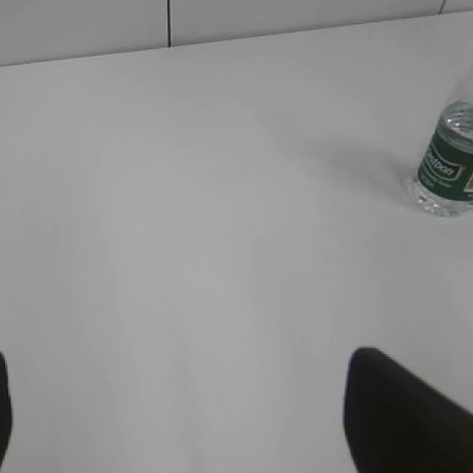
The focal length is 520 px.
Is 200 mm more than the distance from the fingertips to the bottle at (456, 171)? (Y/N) N.
